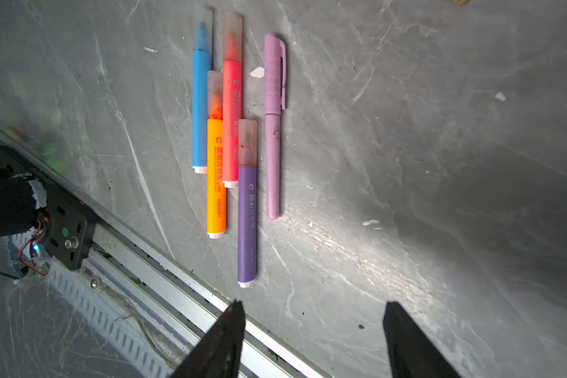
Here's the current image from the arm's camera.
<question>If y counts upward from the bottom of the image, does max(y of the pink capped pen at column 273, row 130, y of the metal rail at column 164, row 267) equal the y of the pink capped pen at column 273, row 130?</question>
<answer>yes</answer>
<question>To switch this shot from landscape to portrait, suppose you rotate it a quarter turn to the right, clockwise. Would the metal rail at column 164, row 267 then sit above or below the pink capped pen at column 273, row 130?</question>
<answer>above</answer>
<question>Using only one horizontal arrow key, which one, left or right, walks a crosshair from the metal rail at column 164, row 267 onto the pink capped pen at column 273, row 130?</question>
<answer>right</answer>
